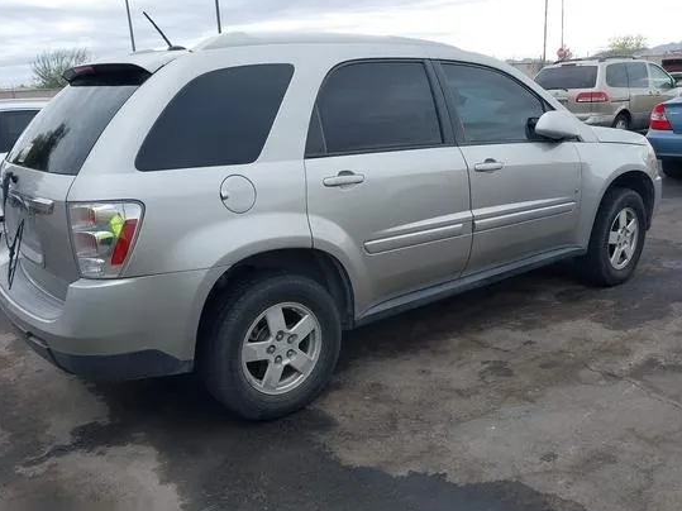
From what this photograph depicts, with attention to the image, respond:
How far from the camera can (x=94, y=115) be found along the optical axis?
3.33 metres

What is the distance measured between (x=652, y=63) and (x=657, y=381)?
40.2 ft

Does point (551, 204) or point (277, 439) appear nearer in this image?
point (277, 439)

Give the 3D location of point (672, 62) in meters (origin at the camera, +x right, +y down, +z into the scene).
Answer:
(11.04, -6.42, 24.97)

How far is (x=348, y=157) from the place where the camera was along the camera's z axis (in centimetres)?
370

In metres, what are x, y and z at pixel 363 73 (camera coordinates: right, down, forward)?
(0.12, -0.96, 3.91)

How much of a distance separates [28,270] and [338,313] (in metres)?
1.54

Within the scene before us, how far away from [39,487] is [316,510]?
4.00 feet

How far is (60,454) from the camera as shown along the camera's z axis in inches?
133

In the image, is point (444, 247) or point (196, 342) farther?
point (444, 247)

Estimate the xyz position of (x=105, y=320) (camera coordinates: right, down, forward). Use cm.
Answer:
(-98, 27, 304)

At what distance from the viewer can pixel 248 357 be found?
3405mm

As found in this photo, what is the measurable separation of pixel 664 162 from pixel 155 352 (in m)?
8.54

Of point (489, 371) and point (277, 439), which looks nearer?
point (277, 439)

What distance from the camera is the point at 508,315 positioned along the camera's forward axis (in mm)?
4994

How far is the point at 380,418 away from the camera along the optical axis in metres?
3.61

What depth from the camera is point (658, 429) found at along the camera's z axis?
11.1ft

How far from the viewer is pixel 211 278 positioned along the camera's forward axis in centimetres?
319

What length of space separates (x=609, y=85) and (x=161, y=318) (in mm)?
12002

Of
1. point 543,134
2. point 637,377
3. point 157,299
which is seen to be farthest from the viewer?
point 543,134

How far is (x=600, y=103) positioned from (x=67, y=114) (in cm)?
1138

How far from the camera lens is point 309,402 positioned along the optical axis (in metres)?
3.71

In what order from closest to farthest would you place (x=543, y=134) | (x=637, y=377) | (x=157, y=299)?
(x=157, y=299)
(x=637, y=377)
(x=543, y=134)
